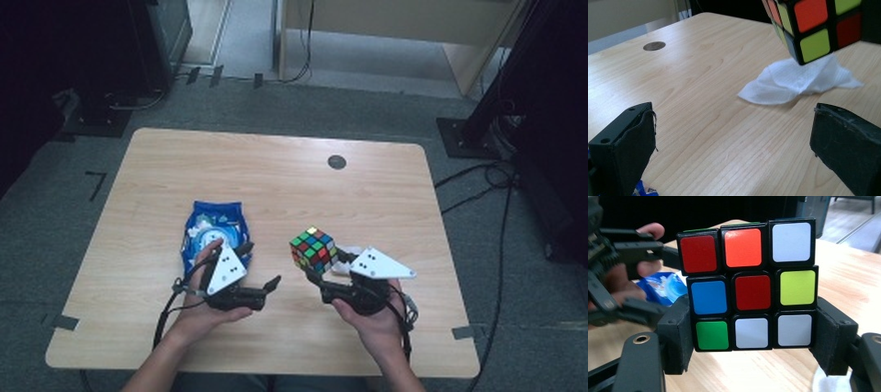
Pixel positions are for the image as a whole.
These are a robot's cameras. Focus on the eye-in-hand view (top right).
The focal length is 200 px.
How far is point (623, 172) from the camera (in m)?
0.070
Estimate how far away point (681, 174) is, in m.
0.192
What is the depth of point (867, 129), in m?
0.070
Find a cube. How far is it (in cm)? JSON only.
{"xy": [812, 23], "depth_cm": 9.5}
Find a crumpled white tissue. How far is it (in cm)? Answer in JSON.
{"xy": [798, 80], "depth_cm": 27.2}
